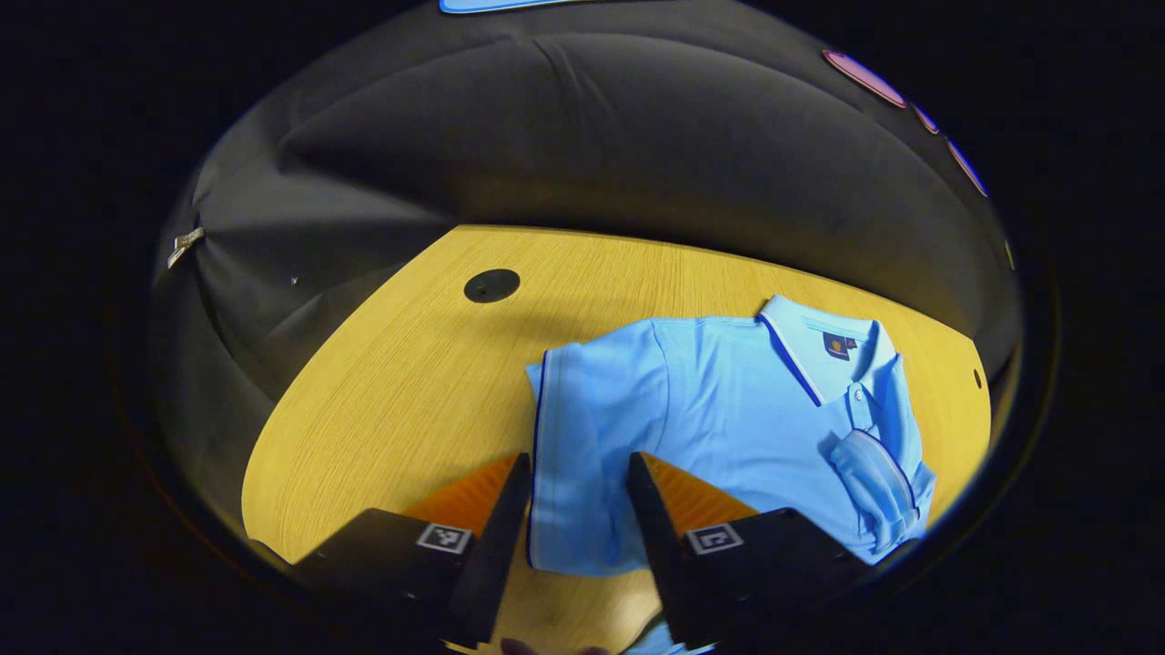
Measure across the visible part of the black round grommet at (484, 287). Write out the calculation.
True span ~ 5.0 cm
Edge pixels: (464, 293), (519, 278)
Apparent span = sqrt((519 - 464)**2 + (293 - 278)**2) = 57 px
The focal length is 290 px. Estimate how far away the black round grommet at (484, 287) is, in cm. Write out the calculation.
Distance = focal length * true span / apparent span = 290 * 5.0 / 57 = 25.4 cm
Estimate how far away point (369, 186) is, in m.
0.24
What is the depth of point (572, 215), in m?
0.27
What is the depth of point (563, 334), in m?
0.20
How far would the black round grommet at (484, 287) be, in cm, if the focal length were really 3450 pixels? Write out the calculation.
Distance = focal length * true span / apparent span = 3450 * 5.0 / 57 = 302.6 cm
